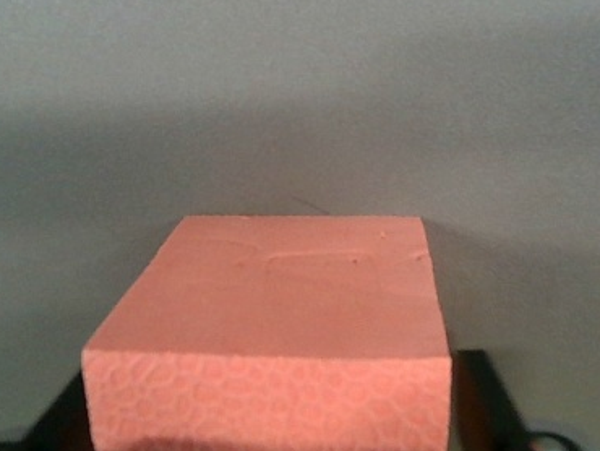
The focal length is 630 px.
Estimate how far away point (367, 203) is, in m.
0.16
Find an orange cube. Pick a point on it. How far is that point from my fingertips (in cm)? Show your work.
Where the fingertips would meet: pixel (291, 367), depth ≈ 16.4 cm
Orange cube: pixel (268, 372), depth ≈ 10.0 cm
Ahead = object depth - fingertip depth = 10.0 - 16.4 = -6.4 cm
Right of the fingertips ≈ 0.0 cm
Down from the fingertips ≈ -2.3 cm
Total distance = √(ahead² + right² + down²) = √((-6.4)² + 0.0² + (-2.3)²) = 6.8 cm
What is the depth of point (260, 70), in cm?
15.1
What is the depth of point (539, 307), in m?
0.16
